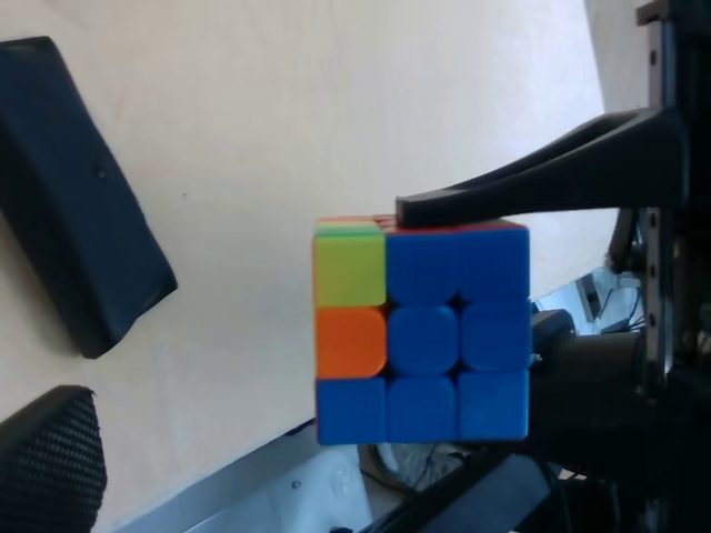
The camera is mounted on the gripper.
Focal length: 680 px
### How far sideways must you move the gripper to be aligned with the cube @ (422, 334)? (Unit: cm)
I'd say 1.1 cm right.

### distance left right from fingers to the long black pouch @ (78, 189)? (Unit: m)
0.149 m left or so.

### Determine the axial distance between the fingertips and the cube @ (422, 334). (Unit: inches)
I'd say 1.4 in.

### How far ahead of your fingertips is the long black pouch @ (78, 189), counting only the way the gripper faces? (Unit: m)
Roughly 0.252 m.

